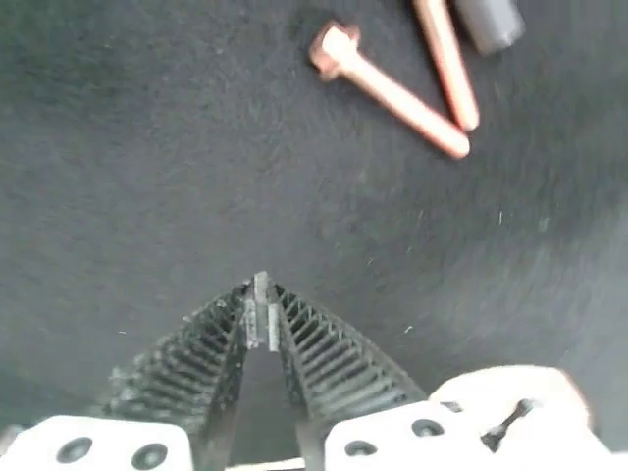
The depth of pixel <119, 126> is 161 millimetres.
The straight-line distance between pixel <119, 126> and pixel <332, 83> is 78 millimetres.
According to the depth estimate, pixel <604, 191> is 182 millimetres from the camera.
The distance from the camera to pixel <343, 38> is 150 millimetres.
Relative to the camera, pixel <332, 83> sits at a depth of 159 millimetres.
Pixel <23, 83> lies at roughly 153 millimetres from the camera.
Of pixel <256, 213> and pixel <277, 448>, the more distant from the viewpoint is pixel <277, 448>.
